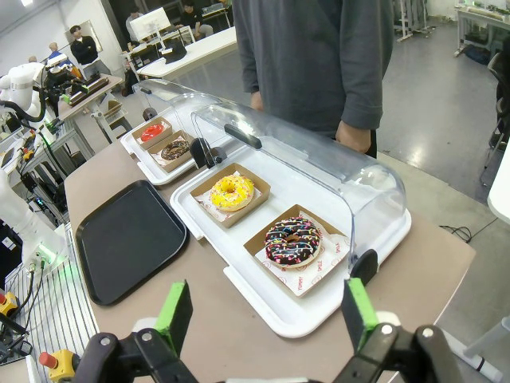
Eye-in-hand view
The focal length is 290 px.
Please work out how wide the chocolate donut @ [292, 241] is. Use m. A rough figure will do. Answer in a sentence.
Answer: For the chocolate donut @ [292, 241], the width is 0.09 m.
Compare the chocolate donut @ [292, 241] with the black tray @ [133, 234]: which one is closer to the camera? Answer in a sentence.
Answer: Weighing the chocolate donut @ [292, 241] against the black tray @ [133, 234] for camera distance, the nearer is the chocolate donut.
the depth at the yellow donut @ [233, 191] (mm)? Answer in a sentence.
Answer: The camera is separated from the yellow donut @ [233, 191] by 604 mm.
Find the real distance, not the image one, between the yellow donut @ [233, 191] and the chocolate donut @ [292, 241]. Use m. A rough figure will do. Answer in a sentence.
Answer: The segment joining the yellow donut @ [233, 191] and the chocolate donut @ [292, 241] has a length of 0.20 m.
